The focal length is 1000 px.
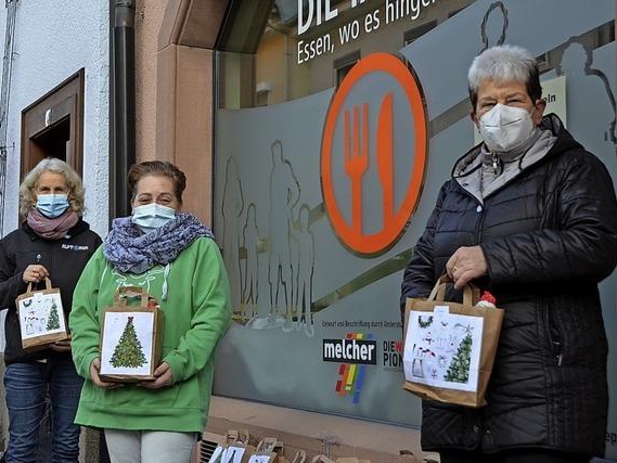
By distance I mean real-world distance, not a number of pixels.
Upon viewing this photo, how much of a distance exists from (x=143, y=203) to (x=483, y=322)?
1.65 metres

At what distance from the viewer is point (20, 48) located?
29.9 feet

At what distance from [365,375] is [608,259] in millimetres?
2386

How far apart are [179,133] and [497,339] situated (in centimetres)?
389

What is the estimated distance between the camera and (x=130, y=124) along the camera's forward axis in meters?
6.53

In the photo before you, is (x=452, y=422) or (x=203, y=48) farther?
(x=203, y=48)

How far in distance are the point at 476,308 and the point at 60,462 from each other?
9.37 feet

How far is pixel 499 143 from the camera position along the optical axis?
106 inches

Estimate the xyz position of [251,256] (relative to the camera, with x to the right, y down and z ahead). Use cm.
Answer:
(-34, 15, 594)

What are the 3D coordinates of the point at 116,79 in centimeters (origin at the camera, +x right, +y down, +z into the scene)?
(-126, -100, 655)

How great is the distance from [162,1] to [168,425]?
354cm

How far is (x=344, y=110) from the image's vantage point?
517 centimetres

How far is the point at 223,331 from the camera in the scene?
3.66 metres

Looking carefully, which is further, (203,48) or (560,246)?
(203,48)

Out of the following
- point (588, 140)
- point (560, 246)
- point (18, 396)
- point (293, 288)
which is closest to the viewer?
point (560, 246)

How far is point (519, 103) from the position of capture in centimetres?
269

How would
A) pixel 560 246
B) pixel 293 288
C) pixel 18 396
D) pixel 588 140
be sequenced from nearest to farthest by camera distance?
pixel 560 246
pixel 588 140
pixel 18 396
pixel 293 288

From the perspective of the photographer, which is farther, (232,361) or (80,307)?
(232,361)

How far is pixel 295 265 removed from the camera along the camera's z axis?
5.51 meters

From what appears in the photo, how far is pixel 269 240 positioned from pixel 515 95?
320cm

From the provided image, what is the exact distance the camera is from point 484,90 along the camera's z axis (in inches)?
108

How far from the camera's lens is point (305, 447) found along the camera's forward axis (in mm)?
4910

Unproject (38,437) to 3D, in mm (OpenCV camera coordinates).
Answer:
(-1296, 989, 4784)
